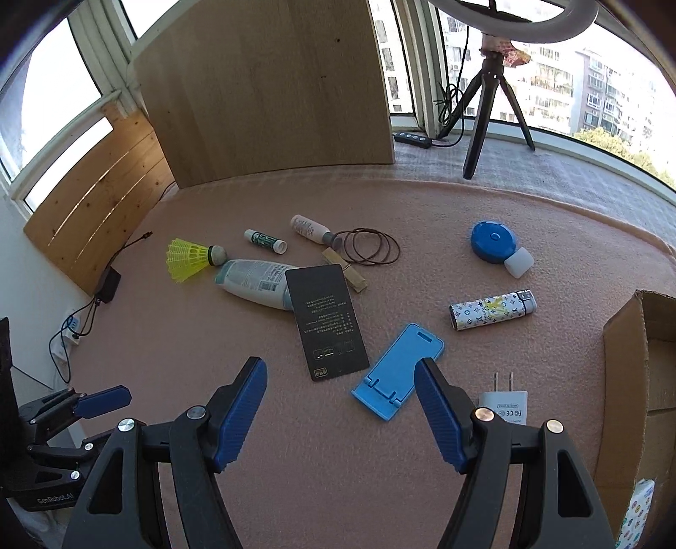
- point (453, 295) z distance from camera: 21.7cm.
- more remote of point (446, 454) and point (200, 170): Point (200, 170).
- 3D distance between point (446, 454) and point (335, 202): 31.6cm.
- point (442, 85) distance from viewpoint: 28.9cm.
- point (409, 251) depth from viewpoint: 25.7cm.
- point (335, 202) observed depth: 33.0cm.
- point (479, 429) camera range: 6.5cm.
